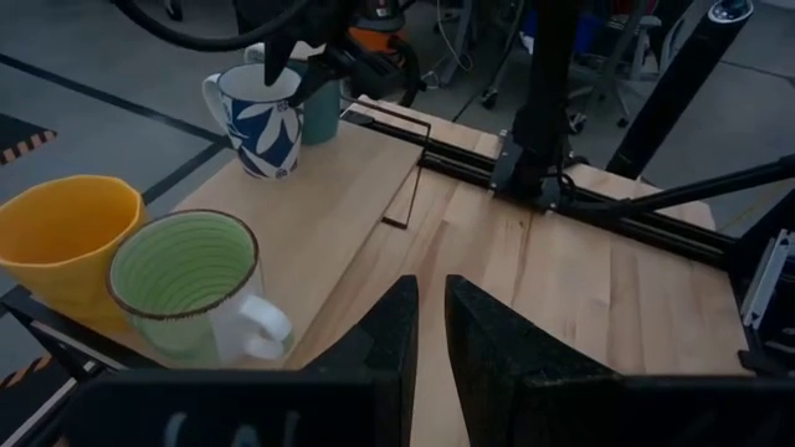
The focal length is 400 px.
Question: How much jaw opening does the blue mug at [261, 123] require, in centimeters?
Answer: 8.6 cm

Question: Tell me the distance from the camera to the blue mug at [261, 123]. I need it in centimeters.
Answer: 39.6 cm, roughly.

